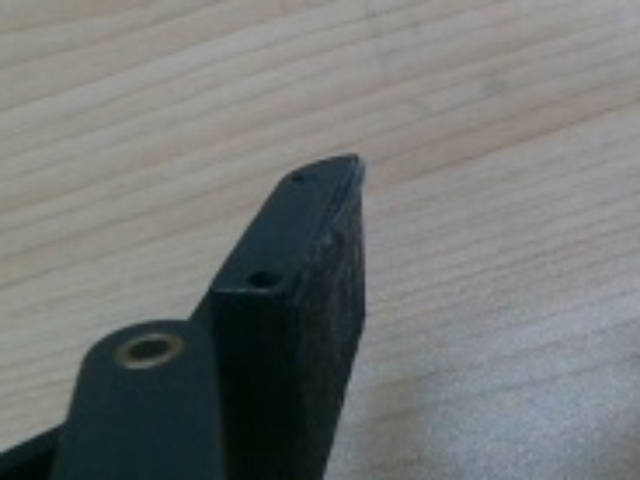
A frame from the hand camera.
From the lens, pixel (610, 33) is about 15.2 cm away.
Of the two, pixel (273, 95) and pixel (384, 353), the one nearest the camera is pixel (384, 353).
By my estimate, pixel (339, 50) is 16.7 cm from the camera.
Pixel (220, 113) sits 16.5 cm from the camera.
